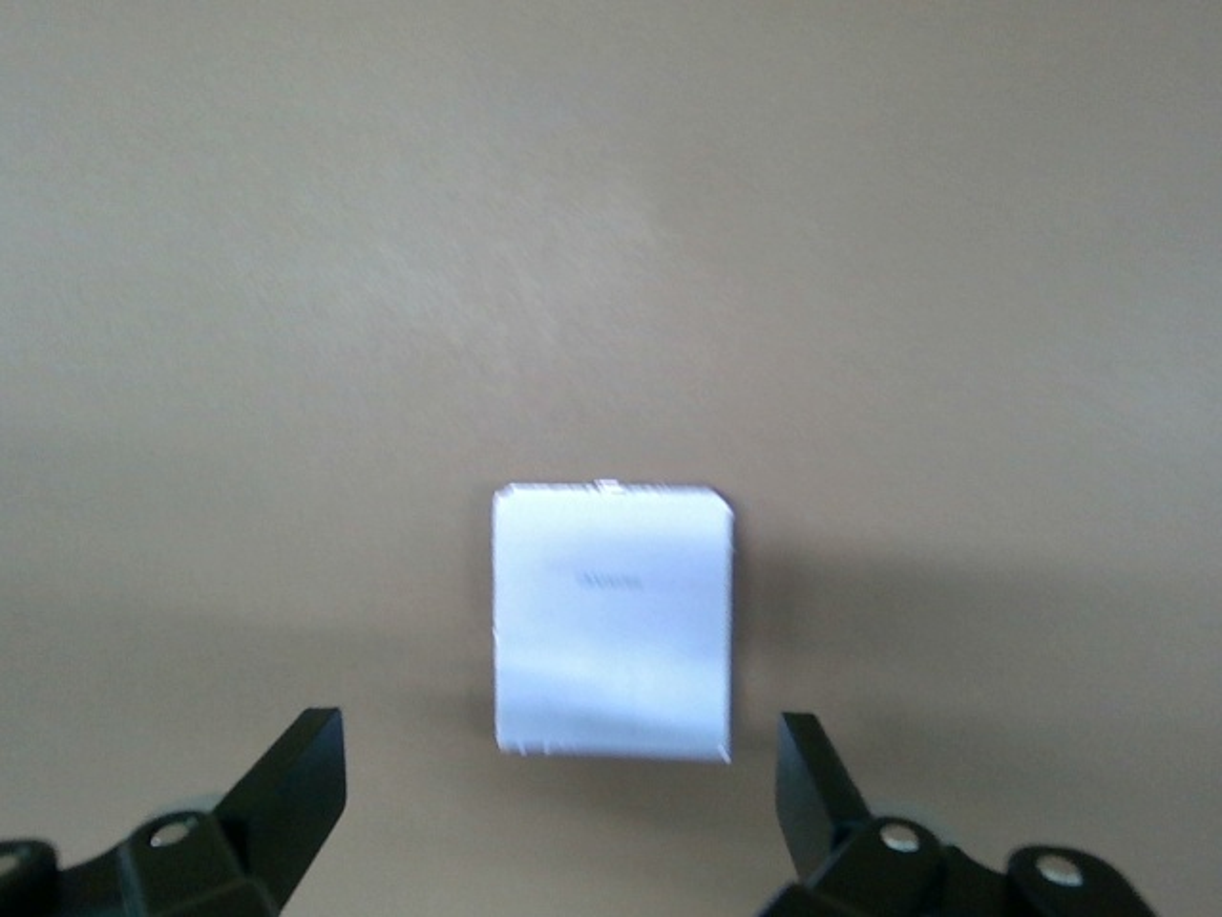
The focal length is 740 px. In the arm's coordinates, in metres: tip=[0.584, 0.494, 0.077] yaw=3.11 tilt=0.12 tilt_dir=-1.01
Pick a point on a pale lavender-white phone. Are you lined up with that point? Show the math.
Pale lavender-white phone: at (613, 621)
Going straight down, the gripper lands at: (595, 645)
Offset right in the image ≈ 0.007 m
Offset up in the image ≈ 0.008 m
Image right, in the arm's axes = (cos(yaw), sin(yaw)) = (cos(3.11), sin(3.11)) = (-1.000, 0.032)
Image up, in the arm's axes = (-sin(yaw), cos(yaw)) = (-0.032, -1.000)
Move = offset right × image right + offset up × image up = 0.007 × (-1.000, 0.032) + 0.008 × (-0.032, -1.000) = (-0.007, -0.008) m
Goal = tip + move = (0.584, 0.494) + (-0.007, -0.008) = (0.577, 0.486) m
Distance to move = √((-0.007)² + (-0.008)²) = 0.011 m
Lined up (within 0.02 m)? 0.011 < 0.02, so yes
